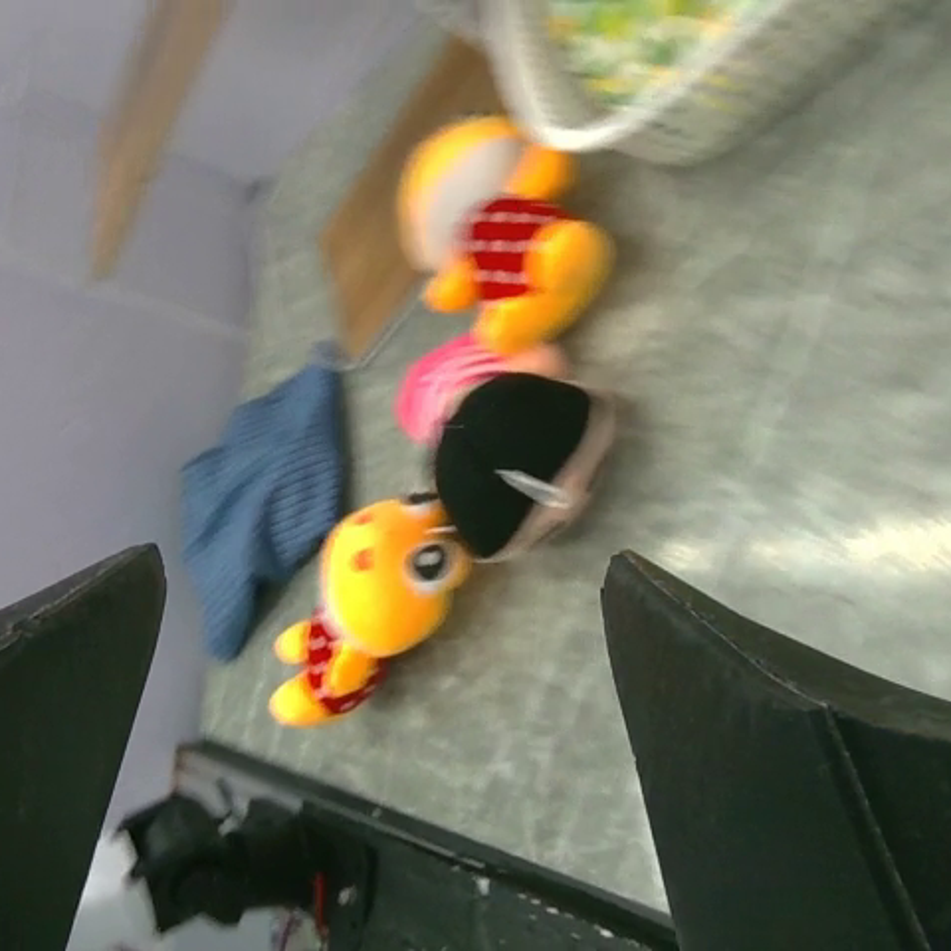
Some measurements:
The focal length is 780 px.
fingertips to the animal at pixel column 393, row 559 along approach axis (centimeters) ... 20.6
